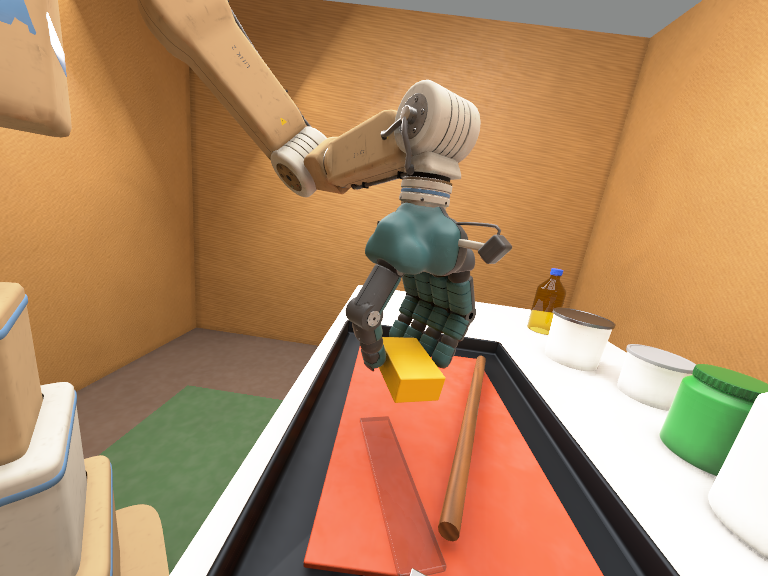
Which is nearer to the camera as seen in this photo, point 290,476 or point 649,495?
point 290,476

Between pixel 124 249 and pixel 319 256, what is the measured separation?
1143 millimetres

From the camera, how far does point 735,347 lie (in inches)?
44.19

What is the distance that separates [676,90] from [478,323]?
1725 mm

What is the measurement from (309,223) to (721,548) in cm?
220.5

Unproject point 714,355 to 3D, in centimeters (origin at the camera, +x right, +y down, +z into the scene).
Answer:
(134.1, 27.4, 119.0)

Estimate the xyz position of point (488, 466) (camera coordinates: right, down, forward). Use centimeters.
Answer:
(15.2, 25.9, 42.6)

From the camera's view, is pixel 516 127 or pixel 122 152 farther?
pixel 516 127

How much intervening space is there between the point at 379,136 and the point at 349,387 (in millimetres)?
438

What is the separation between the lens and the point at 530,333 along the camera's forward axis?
1.073 meters

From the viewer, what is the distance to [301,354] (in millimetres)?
2231

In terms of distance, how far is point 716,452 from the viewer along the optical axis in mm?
483

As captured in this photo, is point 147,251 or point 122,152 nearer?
point 122,152

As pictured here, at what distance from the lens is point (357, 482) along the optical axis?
1.223ft

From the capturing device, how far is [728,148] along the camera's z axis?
1.249 metres

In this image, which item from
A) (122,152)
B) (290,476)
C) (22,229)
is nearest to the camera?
(290,476)

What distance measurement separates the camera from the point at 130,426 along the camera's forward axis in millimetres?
1371

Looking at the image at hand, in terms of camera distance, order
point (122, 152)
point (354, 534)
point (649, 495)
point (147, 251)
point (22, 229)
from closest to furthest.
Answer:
point (354, 534), point (649, 495), point (22, 229), point (122, 152), point (147, 251)

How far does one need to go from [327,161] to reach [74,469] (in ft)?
2.277

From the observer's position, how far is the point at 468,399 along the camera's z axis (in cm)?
53.8

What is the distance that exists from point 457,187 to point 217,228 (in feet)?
5.921

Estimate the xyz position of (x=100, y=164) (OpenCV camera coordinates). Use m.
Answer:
(-1.450, -0.632, 1.499)

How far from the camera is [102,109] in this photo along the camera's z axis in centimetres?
147.1
